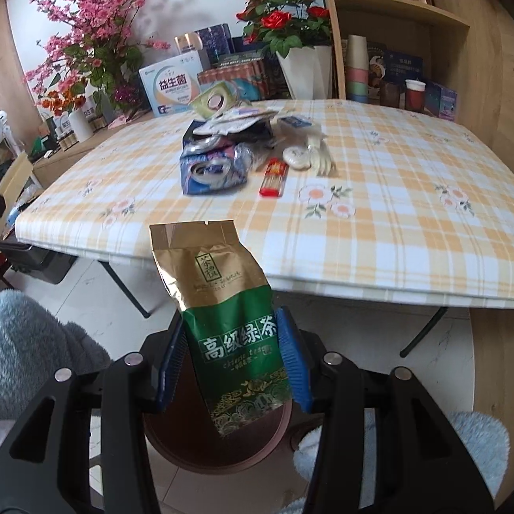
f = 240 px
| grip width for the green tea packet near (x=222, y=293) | 4 cm. |
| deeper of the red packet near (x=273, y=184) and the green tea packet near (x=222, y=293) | The red packet. |
